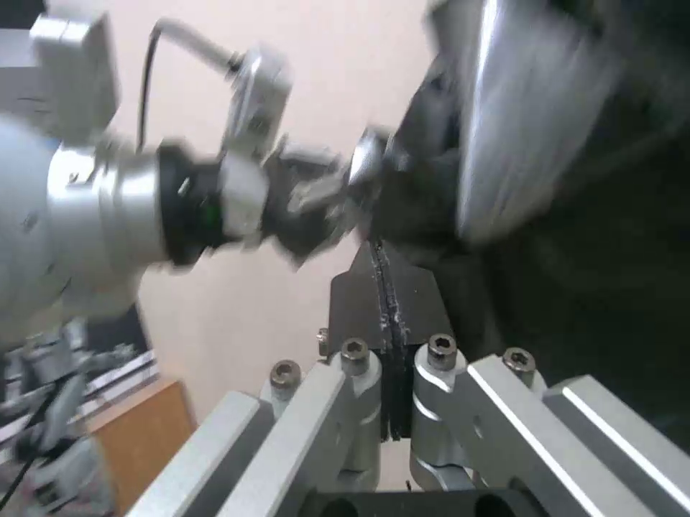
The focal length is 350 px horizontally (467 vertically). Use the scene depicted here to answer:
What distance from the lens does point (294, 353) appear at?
74.9 cm
